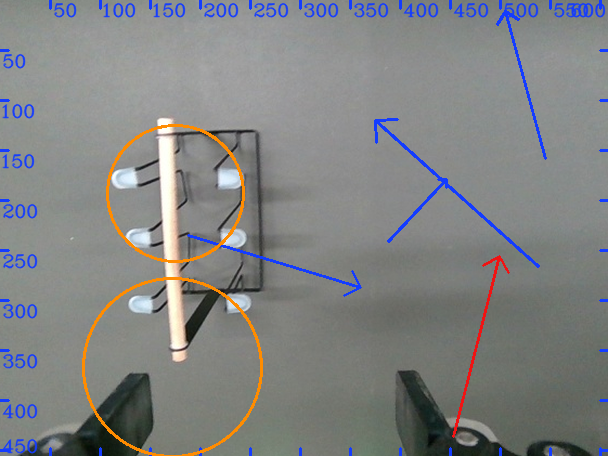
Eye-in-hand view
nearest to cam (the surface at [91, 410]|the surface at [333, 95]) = surface at [333, 95]
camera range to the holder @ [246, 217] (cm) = 59
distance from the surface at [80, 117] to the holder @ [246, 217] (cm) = 26
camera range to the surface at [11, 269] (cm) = 61
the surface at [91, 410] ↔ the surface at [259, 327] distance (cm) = 31
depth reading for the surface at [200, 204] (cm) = 58
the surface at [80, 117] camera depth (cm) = 56
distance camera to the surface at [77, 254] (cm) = 60
